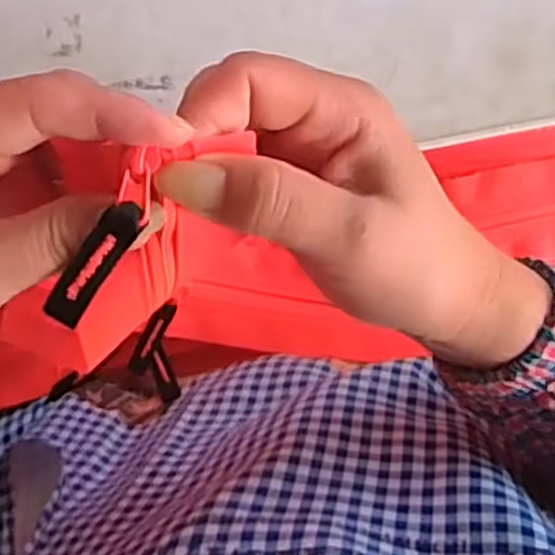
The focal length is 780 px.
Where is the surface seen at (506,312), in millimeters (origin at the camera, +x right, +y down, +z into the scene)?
(81, 13, 274)

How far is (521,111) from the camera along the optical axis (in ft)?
1.460

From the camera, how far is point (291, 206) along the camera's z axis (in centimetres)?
22.0

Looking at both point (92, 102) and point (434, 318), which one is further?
point (434, 318)

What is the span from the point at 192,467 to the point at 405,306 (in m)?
0.171

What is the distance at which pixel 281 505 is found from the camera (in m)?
0.307

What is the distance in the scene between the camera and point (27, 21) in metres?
0.435

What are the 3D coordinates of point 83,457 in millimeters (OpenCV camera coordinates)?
(-101, 94, 417)

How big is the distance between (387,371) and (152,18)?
236 mm

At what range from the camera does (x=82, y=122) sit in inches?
8.57

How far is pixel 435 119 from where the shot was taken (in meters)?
0.447

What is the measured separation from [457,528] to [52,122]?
20.1 cm

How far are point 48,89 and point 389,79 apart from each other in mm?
267

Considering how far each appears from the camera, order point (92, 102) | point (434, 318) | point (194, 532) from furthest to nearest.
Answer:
point (194, 532), point (434, 318), point (92, 102)

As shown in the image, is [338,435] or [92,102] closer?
[92,102]

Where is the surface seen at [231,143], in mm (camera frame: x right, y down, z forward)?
(-14, -40, 230)

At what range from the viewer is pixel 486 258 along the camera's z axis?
268 millimetres

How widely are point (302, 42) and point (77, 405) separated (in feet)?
0.814

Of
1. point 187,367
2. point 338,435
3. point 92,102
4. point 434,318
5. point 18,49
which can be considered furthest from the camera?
point 187,367

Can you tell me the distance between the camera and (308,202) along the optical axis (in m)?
0.222

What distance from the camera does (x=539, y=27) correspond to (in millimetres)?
442

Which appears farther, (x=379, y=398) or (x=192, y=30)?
(x=192, y=30)

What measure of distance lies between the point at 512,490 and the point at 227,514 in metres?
0.110
